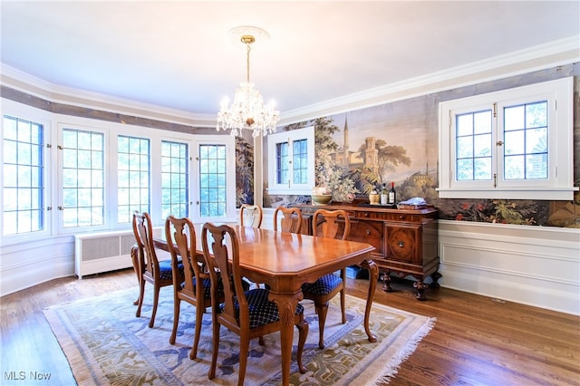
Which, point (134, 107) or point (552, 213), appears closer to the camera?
point (552, 213)

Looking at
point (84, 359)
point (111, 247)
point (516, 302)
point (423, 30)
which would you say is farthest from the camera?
point (111, 247)

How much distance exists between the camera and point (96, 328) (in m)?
2.59

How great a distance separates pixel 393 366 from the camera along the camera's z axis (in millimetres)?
2053

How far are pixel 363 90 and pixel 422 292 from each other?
2811 millimetres

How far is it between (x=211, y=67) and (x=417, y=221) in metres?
2.95

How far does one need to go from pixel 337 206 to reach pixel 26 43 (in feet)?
12.6

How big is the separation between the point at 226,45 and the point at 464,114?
2855mm

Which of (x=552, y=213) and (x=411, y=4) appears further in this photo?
(x=552, y=213)

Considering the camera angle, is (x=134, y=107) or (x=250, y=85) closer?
(x=250, y=85)

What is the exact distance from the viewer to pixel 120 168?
468cm

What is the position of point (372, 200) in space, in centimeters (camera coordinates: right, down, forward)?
(114, 11, 397)

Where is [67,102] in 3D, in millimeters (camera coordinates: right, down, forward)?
(-3179, -1288, 4129)

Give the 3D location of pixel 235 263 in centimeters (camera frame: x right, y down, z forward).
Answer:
(-33, 42, 174)

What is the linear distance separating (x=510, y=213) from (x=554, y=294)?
0.88 metres

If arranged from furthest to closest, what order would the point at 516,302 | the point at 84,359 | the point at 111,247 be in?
the point at 111,247 > the point at 516,302 > the point at 84,359

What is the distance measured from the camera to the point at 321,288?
229 cm

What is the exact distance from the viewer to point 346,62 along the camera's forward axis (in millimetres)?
3262

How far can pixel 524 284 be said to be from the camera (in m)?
3.11

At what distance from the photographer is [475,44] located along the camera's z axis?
291cm

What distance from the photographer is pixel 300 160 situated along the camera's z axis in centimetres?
524

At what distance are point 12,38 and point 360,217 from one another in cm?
409

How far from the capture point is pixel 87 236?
161 inches
